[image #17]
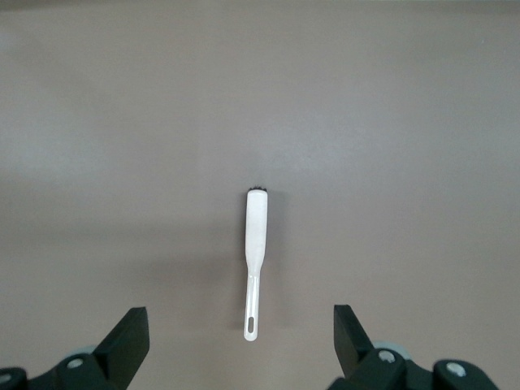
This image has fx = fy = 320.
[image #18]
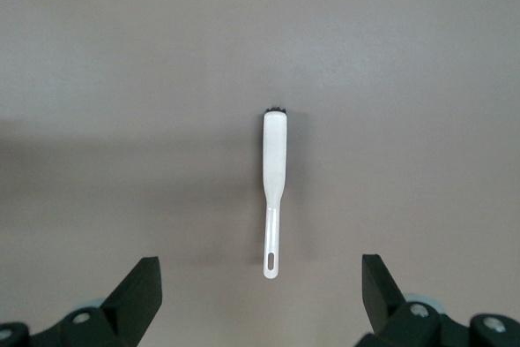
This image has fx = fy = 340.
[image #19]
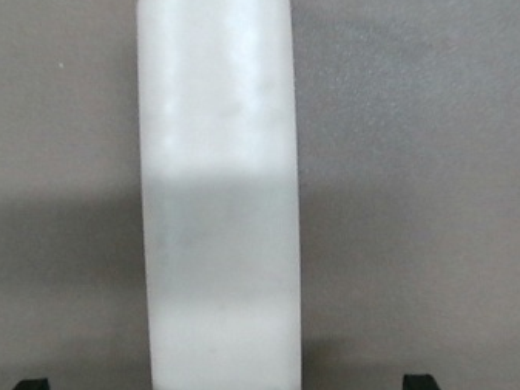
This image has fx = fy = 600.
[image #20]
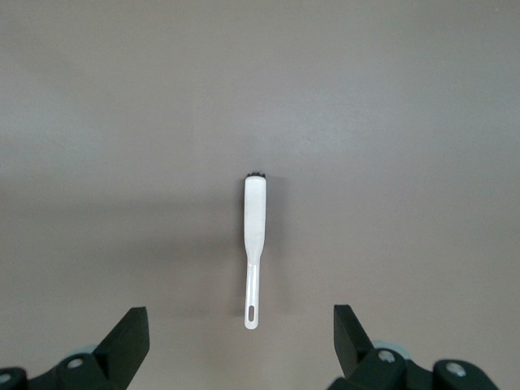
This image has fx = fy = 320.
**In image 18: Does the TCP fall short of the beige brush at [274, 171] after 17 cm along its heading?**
Yep

